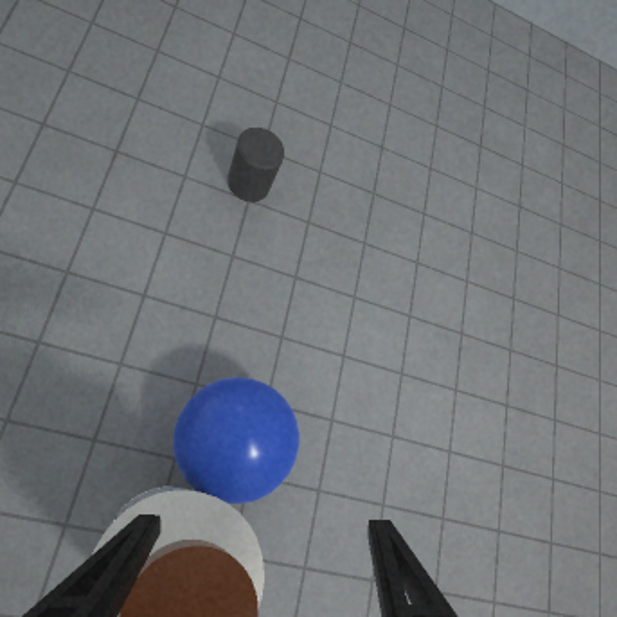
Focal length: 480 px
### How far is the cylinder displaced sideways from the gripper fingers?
left 0.8in

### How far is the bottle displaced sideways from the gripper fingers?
left 0.7in

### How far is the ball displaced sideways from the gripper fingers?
left 0.8in

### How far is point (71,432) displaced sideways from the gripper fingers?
left 4.1in

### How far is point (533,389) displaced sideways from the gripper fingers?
right 6.1in

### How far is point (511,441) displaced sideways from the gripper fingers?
right 5.3in

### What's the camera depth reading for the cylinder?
10.0in

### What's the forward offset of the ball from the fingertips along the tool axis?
3.4in

